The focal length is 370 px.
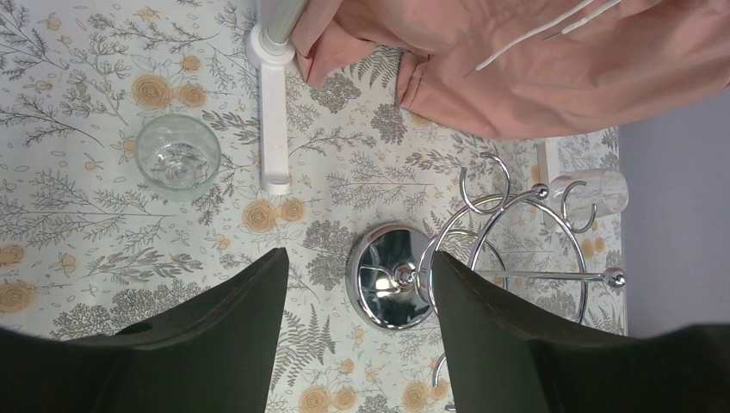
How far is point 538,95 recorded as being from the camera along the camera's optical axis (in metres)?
0.473

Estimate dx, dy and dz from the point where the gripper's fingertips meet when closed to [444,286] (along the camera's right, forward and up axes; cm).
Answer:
(2.9, -2.1, -0.8)

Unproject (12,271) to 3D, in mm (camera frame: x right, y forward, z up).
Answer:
(-334, 345, -58)

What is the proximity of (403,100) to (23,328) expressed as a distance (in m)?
0.508

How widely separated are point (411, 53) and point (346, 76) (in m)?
0.112

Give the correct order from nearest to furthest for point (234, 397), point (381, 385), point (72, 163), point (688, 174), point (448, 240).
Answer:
point (234, 397) < point (72, 163) < point (381, 385) < point (448, 240) < point (688, 174)

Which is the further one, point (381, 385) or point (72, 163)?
point (381, 385)

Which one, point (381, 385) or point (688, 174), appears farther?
point (688, 174)

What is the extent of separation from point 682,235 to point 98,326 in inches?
38.23

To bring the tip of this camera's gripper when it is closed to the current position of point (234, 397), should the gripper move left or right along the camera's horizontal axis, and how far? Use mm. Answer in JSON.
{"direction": "left", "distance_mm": 30}

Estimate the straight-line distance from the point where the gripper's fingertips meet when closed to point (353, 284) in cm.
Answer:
34.1

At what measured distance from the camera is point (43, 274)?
0.354 metres

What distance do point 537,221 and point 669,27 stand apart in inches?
14.67

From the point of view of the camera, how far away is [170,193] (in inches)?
16.13

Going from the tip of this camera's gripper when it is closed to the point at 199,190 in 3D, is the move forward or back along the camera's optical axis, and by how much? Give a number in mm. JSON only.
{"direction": "forward", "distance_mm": 270}

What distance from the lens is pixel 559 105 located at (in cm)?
47.5

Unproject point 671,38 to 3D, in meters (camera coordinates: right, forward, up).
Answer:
(0.283, 0.339, 0.160)

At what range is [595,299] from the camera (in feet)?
2.307

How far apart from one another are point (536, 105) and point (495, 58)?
0.094 meters

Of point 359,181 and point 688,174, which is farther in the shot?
point 688,174

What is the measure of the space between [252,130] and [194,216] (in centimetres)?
12.4

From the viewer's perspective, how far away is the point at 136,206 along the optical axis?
0.394 metres

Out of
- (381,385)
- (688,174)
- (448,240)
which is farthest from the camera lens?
(688,174)

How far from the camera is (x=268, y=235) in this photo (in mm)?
451

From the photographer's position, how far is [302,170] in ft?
1.568

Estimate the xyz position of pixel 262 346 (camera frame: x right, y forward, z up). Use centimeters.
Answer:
(-3.2, 11.2, -4.1)

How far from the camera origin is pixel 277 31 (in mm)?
417
